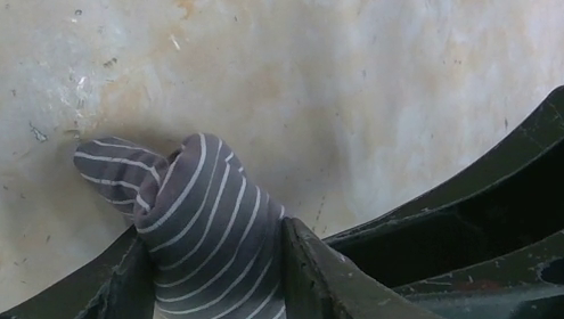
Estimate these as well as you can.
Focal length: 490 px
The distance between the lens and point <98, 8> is fifteen centimetres.
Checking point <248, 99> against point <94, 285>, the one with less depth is point <94, 285>.
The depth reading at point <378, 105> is twenty-six centimetres.
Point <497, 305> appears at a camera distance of fifteen centimetres.
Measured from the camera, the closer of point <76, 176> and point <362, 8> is point <76, 176>.
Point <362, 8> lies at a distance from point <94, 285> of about twenty centimetres.
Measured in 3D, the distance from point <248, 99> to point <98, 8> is seven centimetres.
